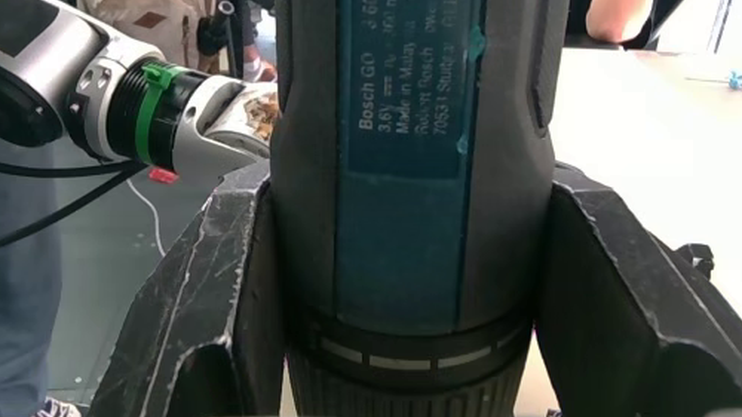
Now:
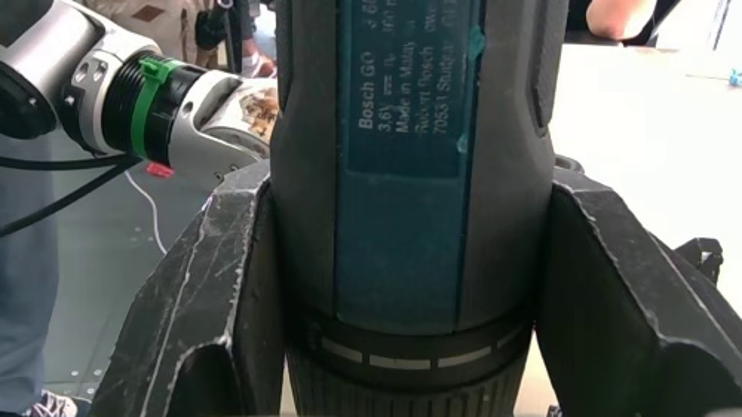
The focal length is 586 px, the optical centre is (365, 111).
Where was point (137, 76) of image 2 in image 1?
[140, 82]
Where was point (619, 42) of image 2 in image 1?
[618, 45]
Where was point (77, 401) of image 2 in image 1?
[81, 408]
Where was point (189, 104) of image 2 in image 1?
[192, 109]
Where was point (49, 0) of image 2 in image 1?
[55, 10]
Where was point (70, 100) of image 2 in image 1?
[75, 107]
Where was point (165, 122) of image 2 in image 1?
[169, 127]
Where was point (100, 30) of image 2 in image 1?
[104, 38]
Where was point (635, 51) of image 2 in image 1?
[635, 54]
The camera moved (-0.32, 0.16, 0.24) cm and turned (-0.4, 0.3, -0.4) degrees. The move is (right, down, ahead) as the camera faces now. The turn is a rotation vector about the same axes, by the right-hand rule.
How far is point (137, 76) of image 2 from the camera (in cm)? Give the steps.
Match in image 1: (140, 82)
Lens distortion: small
With the camera's turn undone = (140, 82) rotated by (0.4, -0.3, 0.4) degrees = (137, 76)
Parallax in x = 137 − 137 = 0 px, too small to triangulate
Depth ≈ 30.3 cm
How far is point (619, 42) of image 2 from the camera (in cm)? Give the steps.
Match in image 1: (618, 45)
Lens distortion: small
With the camera's turn undone = (618, 45) rotated by (0.4, -0.3, 0.4) degrees = (615, 43)
Parallax in x = 615 − 619 = -4 px, too small to triangulate
Depth ≈ 105.1 cm
